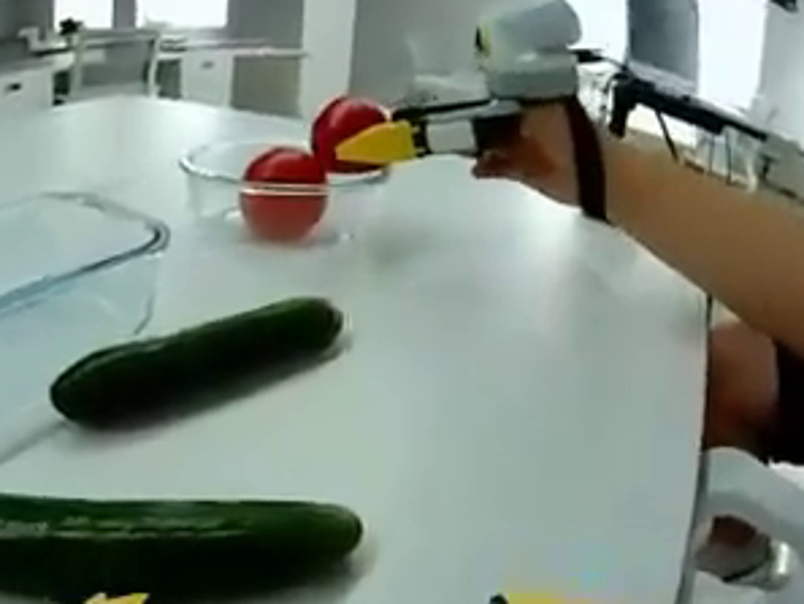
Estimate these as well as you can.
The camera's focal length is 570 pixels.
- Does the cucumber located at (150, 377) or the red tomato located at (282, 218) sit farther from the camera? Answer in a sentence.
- The red tomato is the more distant one.
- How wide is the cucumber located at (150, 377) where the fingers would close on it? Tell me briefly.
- Maybe 3.4 centimetres.
